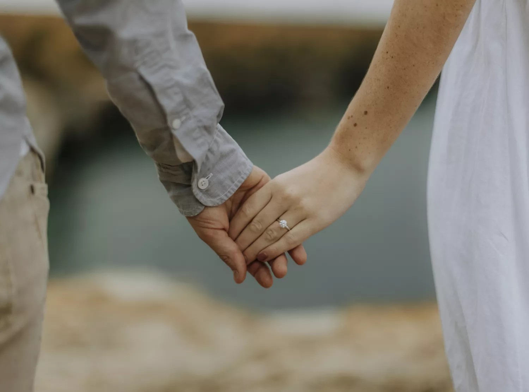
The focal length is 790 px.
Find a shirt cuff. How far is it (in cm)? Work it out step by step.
Pixel: (208, 177)
Opposite edges: (171, 199), (244, 153)
Size in pixels = sqrt((244 - 171)^2 + (199 - 153)^2) = 86 px
Real size ≈ 9.0 cm
Depth = focal length * real size / size in pixels = 790 * 9.0 / 86 = 82.7 cm
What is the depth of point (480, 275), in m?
0.740
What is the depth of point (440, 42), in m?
0.739
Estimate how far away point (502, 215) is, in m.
0.735
